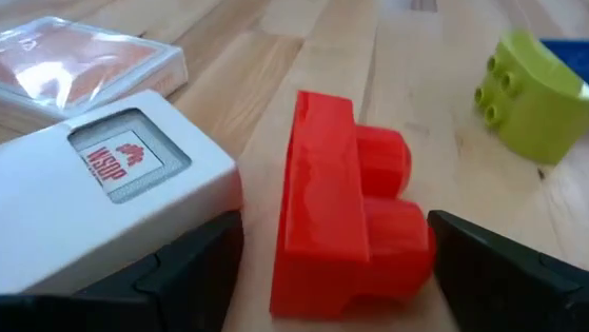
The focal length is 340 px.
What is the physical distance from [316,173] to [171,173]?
45 millimetres

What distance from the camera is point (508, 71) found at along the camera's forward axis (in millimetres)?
142

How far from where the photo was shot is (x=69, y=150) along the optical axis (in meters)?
0.109

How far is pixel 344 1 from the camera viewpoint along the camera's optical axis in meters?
0.255

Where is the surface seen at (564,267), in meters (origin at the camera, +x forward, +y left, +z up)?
(0.066, -0.054, -0.020)

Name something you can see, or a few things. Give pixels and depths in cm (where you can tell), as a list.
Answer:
- clear-wrapped pack (74, 64)
- white card pack (94, 207): 9.4 cm
- red brick (336, 228): 7.6 cm

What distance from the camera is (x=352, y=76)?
18.0 cm

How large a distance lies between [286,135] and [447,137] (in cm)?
7.0

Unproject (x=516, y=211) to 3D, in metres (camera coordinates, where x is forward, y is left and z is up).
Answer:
(0.117, -0.079, -0.016)

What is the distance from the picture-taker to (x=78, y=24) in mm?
176

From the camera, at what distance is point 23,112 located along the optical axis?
0.132 meters

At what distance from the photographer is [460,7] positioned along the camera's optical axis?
24.9 centimetres

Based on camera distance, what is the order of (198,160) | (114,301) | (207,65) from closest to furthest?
(114,301) → (198,160) → (207,65)

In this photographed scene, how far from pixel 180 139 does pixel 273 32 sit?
0.429ft

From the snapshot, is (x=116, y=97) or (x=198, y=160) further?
(x=116, y=97)

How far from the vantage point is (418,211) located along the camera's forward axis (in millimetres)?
89

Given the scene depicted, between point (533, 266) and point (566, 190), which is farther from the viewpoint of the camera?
point (566, 190)

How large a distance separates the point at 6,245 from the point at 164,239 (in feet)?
0.119
